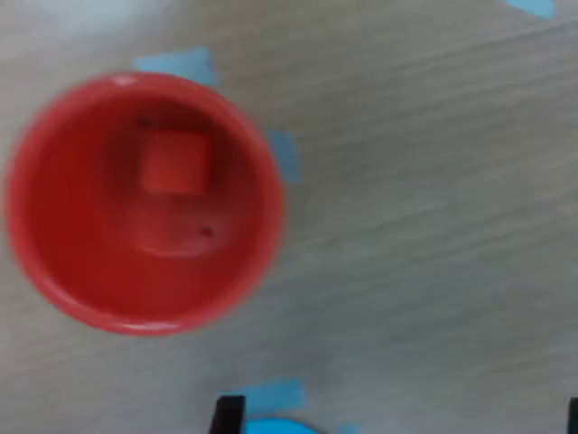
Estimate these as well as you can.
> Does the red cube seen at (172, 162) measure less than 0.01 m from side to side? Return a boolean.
False
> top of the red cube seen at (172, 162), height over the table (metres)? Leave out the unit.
0.035
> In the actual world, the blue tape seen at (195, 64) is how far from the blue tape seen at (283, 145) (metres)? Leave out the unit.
0.053
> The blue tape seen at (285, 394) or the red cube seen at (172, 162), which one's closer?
red cube
